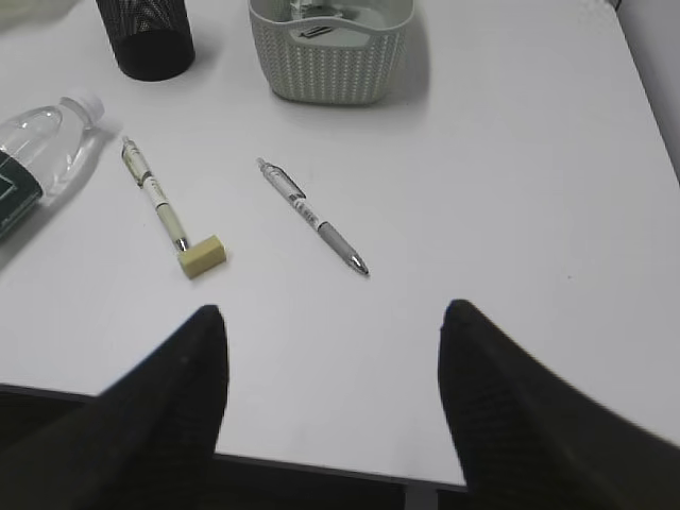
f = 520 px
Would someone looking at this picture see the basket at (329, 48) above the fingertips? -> Yes
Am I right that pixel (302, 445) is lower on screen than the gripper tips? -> Yes
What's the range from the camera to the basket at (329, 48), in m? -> 0.437 m
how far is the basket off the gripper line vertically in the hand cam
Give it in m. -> Up by 0.035 m
